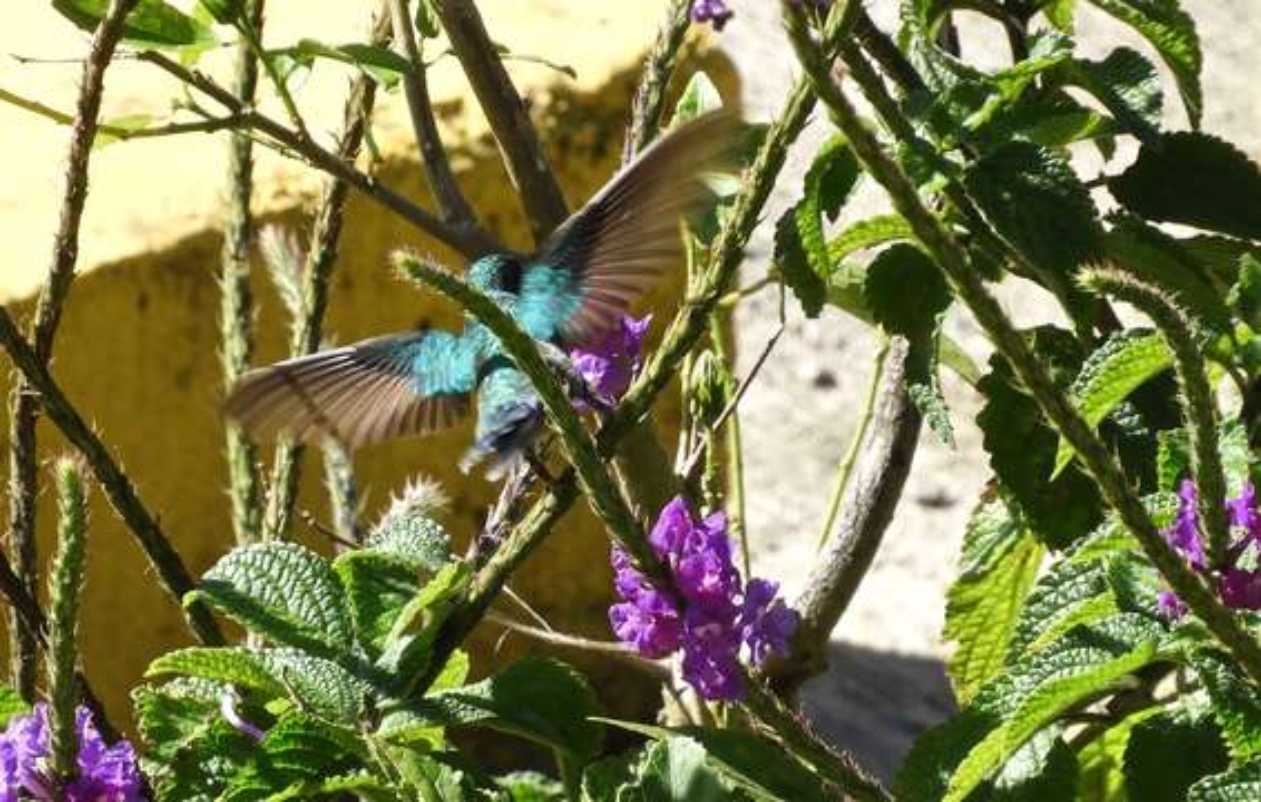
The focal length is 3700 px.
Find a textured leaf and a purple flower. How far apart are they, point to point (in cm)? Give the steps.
Textured leaf: pixel (1034, 453), depth ≈ 76.7 cm
Purple flower: pixel (700, 604), depth ≈ 66.4 cm
Gap in the image plane ≈ 7.6 cm
Depth gap = 76.7 - 66.4 = 10.3 cm
Straight-line distance = √(gap in the image plane² + depth gap²) = √(7.6² + 10.3²) = 12.8 cm
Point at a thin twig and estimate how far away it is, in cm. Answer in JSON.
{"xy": [317, 284], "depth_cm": 84.6}
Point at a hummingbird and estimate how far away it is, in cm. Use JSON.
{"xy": [529, 295], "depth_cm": 79.1}
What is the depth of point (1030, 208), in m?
0.69
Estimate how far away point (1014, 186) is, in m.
0.70
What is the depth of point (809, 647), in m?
0.86
